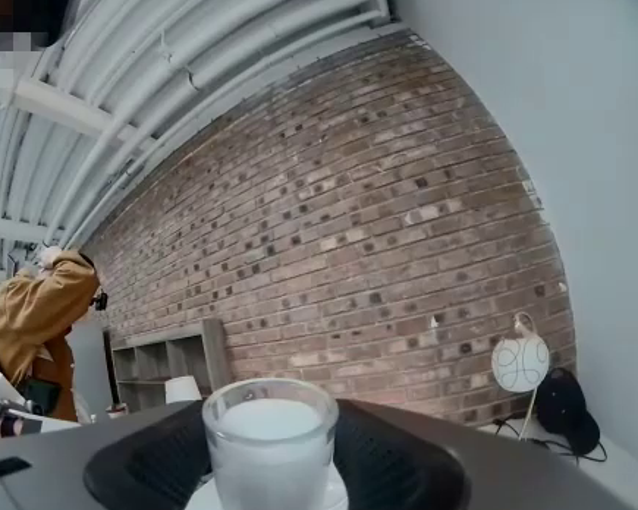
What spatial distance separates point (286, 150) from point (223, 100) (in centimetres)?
67.1

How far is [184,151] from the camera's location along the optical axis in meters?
1.279

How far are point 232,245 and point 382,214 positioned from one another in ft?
2.164

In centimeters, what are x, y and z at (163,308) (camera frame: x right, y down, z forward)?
(-90.1, 29.2, 106.0)

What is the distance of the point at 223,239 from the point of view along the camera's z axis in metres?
1.015

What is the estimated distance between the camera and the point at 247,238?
0.977 metres

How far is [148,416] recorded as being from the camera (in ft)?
0.167

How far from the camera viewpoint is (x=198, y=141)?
124.7 centimetres

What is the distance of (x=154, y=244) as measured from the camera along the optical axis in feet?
3.905

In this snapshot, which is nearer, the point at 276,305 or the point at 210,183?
the point at 276,305

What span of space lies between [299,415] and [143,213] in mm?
1795

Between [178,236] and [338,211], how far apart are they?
0.912 metres

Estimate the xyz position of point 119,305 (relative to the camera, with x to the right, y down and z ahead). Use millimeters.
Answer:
(-1494, 335, 1219)

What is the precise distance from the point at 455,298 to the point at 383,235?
1.058 feet

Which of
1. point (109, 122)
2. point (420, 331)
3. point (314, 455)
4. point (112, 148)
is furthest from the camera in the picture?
point (112, 148)

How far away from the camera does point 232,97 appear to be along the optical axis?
47.42 inches

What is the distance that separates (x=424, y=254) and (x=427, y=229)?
88 mm

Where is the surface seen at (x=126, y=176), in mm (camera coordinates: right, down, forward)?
(-1372, -659, 1257)

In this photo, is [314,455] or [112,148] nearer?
[314,455]

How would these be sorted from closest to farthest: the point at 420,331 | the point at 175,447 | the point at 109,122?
1. the point at 175,447
2. the point at 420,331
3. the point at 109,122

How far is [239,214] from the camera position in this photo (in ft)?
3.332

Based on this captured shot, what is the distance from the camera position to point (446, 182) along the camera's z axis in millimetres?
789

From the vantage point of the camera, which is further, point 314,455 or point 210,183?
point 210,183
